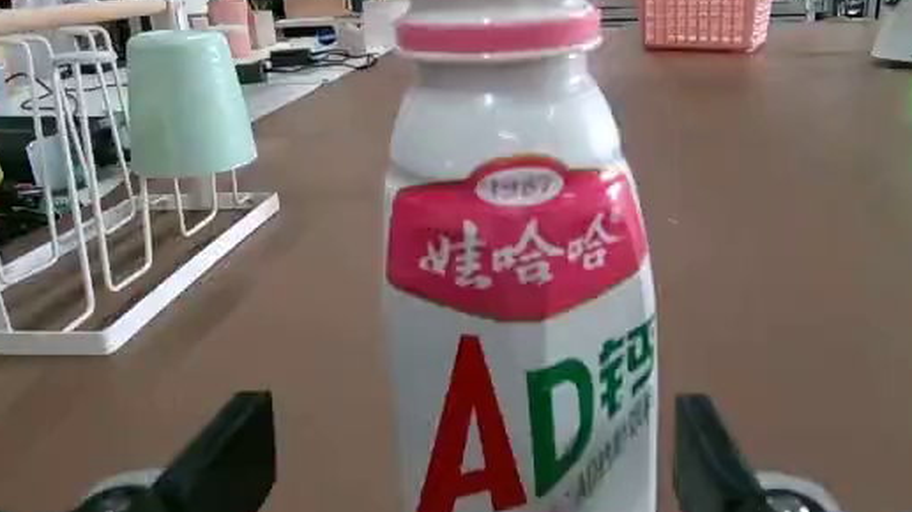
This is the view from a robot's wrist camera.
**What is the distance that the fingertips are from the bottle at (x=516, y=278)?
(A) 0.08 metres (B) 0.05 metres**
(B)

